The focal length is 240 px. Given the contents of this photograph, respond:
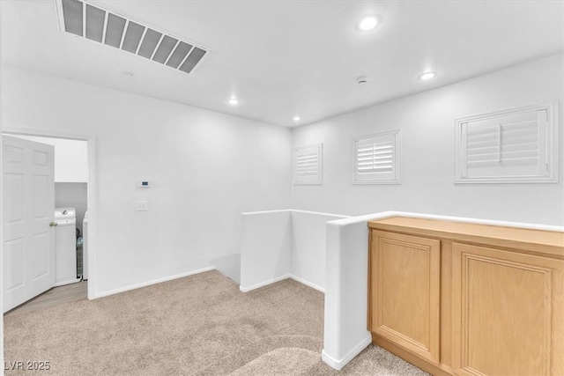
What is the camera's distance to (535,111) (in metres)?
2.37

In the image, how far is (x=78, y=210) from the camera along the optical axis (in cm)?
452

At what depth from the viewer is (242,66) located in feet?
8.36

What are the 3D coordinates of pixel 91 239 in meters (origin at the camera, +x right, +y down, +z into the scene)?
(-2.31, 0.62, 2.93)

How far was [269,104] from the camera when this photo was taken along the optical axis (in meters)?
3.65

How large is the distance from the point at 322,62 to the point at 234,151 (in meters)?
2.23

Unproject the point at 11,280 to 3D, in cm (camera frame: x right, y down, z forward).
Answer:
(-305, 104, 271)

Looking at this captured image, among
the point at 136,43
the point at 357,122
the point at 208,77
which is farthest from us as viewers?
the point at 357,122

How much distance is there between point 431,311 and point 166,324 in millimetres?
2360

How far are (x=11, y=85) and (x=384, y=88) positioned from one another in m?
4.16

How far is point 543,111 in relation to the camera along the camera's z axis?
2336mm

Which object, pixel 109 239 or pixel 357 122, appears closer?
pixel 109 239

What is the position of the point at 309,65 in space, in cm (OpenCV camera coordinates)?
(29, -128, 253)

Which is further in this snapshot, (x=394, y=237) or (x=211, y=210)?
(x=211, y=210)

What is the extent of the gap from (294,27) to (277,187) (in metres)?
3.19

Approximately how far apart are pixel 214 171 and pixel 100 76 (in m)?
1.85

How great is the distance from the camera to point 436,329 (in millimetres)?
1618

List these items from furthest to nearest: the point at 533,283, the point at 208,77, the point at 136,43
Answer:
the point at 208,77
the point at 136,43
the point at 533,283

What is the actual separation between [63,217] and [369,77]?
15.4ft

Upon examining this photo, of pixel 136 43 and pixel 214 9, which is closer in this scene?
pixel 214 9

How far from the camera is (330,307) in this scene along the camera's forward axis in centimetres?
180

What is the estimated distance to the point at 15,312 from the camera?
265 cm

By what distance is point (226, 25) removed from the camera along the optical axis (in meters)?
1.93
